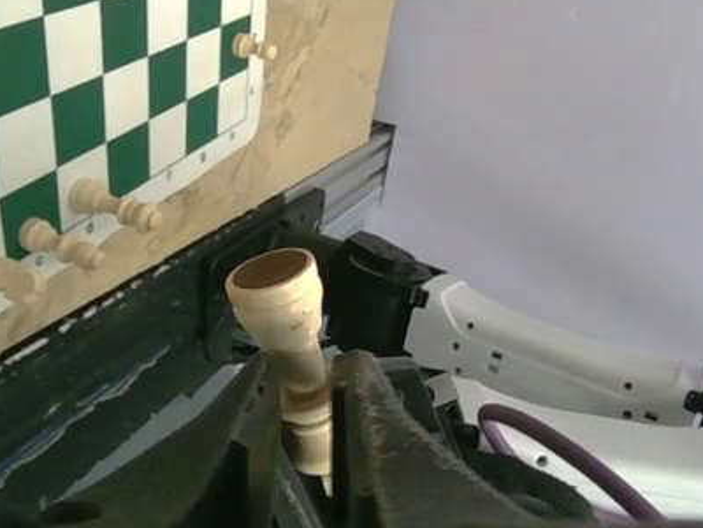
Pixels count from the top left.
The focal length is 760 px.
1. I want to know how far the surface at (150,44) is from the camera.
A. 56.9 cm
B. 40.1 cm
B.
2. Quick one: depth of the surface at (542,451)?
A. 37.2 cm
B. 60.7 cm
A.
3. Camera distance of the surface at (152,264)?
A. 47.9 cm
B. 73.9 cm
A.
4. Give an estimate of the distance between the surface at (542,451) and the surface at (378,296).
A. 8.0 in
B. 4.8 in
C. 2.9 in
A.
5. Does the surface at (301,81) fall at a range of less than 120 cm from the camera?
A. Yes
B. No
A.
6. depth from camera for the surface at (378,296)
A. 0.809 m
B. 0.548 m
B.
